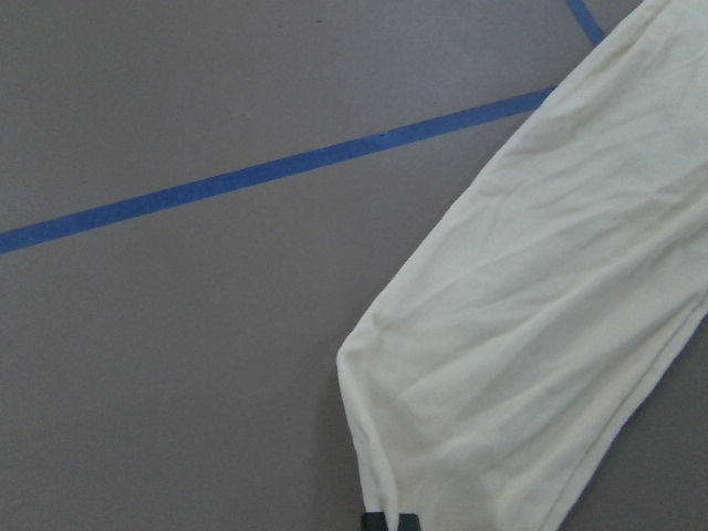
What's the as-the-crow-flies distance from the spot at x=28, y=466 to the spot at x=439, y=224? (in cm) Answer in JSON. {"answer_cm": 19.4}
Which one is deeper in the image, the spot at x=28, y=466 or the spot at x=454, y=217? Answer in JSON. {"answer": "spot at x=454, y=217"}
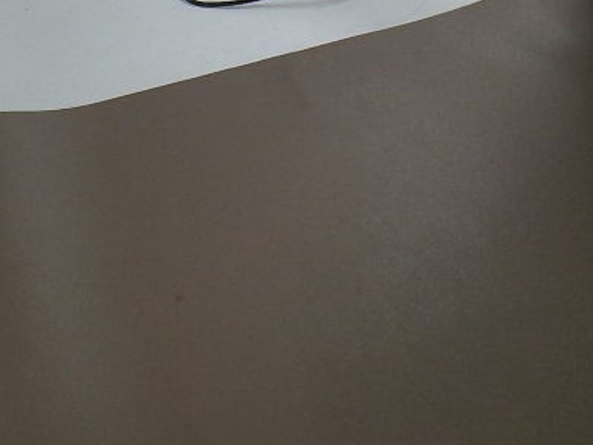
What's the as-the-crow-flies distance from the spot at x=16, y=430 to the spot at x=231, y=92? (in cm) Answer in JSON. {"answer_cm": 17.9}
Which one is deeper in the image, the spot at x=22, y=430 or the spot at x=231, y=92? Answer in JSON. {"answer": "spot at x=231, y=92"}
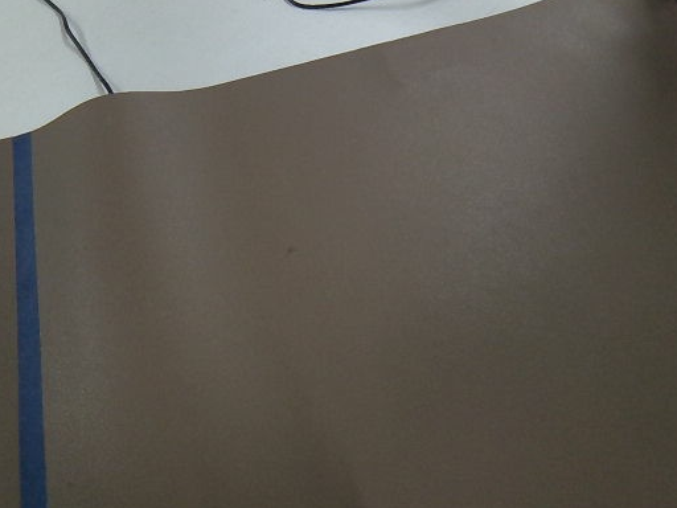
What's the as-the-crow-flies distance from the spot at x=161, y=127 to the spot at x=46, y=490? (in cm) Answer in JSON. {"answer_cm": 18.0}
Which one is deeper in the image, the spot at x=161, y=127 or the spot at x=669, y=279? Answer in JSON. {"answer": "spot at x=161, y=127"}
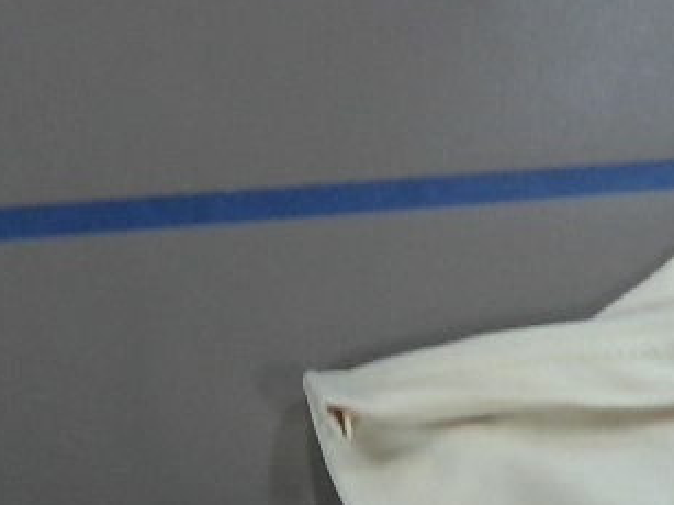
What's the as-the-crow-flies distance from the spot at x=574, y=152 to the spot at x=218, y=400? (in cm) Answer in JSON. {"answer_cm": 12.7}
